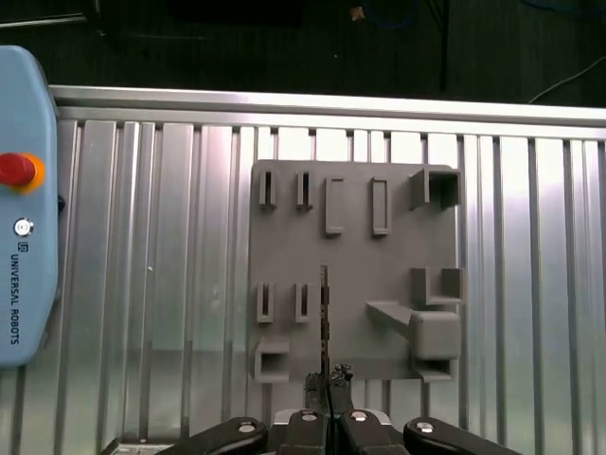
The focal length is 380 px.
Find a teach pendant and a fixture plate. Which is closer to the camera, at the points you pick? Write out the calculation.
Teach pendant: at (24, 209), depth ≈ 33.4 cm
Fixture plate: at (356, 284), depth ≈ 37.4 cm
Compare the depths: 33.4 < 37.4
Closer to the camera: teach pendant
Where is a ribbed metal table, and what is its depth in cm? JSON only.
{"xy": [170, 284], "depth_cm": 37.2}
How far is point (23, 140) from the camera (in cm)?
33.7
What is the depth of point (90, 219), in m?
0.372
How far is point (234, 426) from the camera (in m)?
0.109
